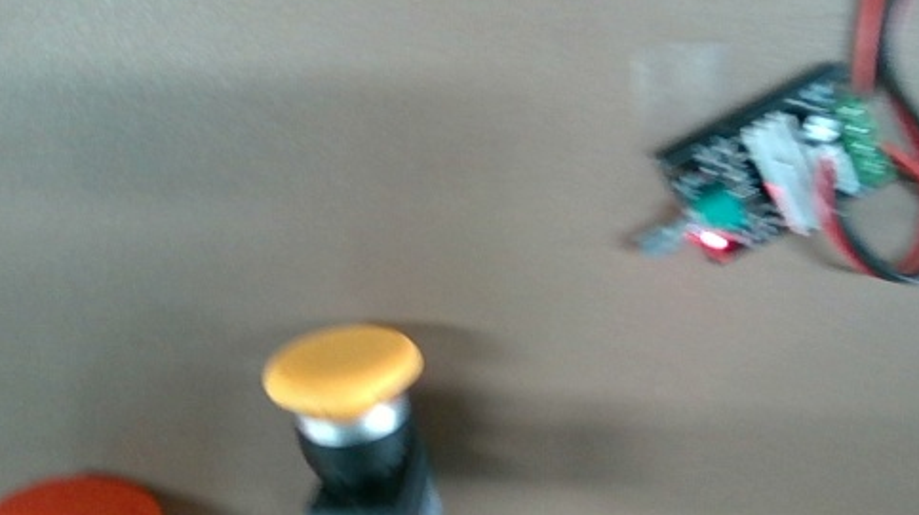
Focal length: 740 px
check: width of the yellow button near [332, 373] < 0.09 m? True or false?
true
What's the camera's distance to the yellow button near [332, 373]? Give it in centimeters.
18.6 cm
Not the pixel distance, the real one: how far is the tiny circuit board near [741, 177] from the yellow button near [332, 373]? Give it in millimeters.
115 mm
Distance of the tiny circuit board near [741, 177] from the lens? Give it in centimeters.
18.7 cm
